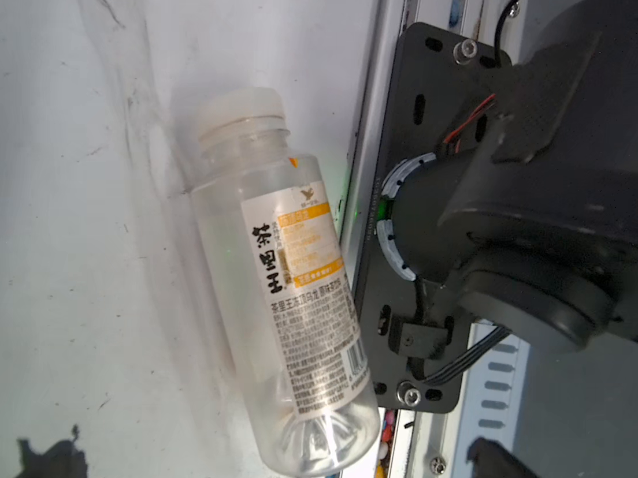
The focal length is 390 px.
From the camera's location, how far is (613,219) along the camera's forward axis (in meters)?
0.089

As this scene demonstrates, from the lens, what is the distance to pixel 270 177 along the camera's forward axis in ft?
0.487

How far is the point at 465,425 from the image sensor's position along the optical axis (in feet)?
0.802

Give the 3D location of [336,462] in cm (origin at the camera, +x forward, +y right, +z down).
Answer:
(15.5, 0.6, 8.3)

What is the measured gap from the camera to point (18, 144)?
0.168 meters

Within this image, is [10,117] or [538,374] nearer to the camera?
[10,117]

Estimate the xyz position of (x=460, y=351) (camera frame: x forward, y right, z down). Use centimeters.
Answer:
(23.1, 7.9, 6.0)

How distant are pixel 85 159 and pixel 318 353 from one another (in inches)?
5.44

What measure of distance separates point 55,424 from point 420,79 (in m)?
0.250

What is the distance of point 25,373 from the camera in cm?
16.9

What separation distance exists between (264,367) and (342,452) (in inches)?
1.73

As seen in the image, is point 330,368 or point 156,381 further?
point 156,381

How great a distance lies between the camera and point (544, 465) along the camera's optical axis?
263mm

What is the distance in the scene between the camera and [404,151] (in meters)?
0.220

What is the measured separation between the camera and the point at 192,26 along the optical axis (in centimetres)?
19.2

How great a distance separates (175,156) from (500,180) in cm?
14.7

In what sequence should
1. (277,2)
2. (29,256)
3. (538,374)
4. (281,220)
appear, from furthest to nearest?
(538,374)
(277,2)
(29,256)
(281,220)
